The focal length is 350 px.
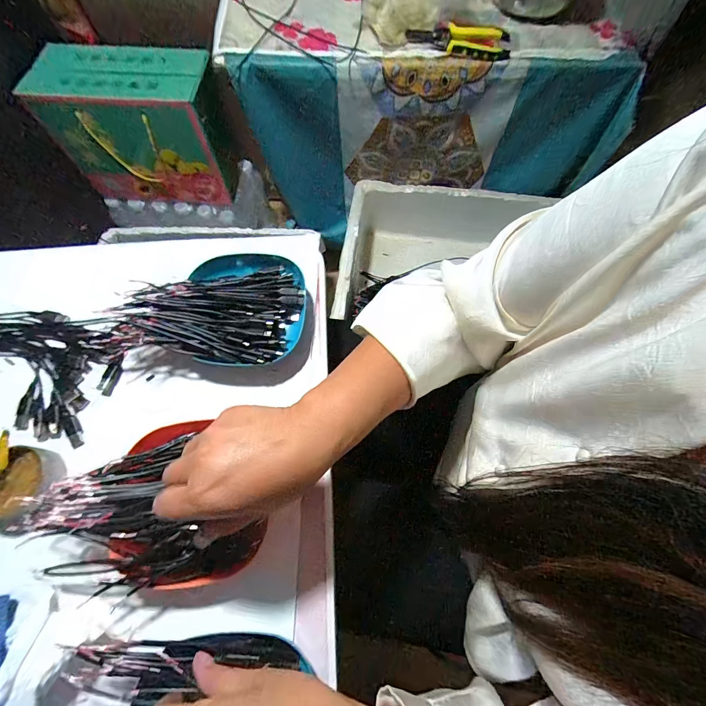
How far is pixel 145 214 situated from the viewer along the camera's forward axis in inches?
34.33

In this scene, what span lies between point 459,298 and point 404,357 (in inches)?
3.24

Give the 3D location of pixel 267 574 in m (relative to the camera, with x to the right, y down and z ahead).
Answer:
(-0.079, 0.206, 0.317)

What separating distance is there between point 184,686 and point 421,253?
0.91 metres

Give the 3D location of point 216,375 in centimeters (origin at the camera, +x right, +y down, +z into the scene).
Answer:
(-15.2, 2.6, 39.1)

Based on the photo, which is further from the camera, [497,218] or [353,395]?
[497,218]

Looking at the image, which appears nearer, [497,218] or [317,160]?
[317,160]

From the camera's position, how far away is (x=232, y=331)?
37.0 centimetres

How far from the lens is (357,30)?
0.63 m

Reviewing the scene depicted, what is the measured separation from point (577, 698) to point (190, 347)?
0.40 metres

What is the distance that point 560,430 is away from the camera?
0.807ft

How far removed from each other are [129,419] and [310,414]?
0.24m

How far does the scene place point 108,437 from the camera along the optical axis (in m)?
0.37

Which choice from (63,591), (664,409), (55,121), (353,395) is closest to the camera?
(664,409)

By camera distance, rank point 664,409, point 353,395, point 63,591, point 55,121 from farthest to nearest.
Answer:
point 55,121, point 63,591, point 353,395, point 664,409

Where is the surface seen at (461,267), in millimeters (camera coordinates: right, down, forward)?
(106, -82, 334)

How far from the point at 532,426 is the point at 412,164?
2.249 feet

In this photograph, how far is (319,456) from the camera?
24.2 cm

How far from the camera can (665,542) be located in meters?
0.20

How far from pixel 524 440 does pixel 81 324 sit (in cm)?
48.2

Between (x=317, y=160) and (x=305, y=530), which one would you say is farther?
(x=317, y=160)

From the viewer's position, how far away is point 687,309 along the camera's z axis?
0.18 meters

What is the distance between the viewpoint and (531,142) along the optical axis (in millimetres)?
737
